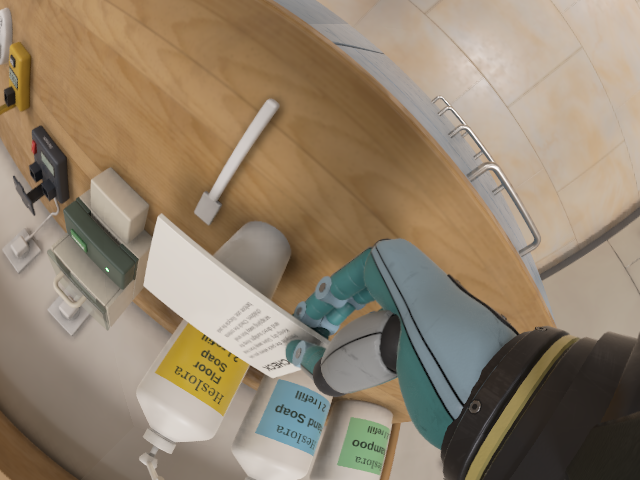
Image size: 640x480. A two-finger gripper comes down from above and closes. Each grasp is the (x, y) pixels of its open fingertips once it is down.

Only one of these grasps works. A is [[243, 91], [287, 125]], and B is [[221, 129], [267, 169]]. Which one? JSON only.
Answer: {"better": "B", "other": "off_balance"}

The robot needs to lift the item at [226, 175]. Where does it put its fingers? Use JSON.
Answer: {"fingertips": [[216, 157], [245, 181]]}

